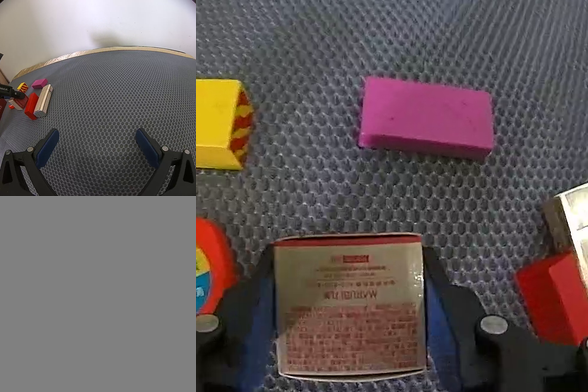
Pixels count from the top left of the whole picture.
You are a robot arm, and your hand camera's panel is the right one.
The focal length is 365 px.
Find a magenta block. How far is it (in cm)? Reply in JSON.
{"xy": [426, 118], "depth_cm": 15.2}
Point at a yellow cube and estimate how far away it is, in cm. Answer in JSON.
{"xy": [203, 124], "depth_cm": 14.0}
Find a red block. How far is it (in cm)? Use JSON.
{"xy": [557, 302], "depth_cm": 12.4}
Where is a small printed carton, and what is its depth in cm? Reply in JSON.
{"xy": [350, 304], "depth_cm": 9.8}
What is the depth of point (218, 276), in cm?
13.0
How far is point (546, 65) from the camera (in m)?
0.184
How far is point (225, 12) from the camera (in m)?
0.189
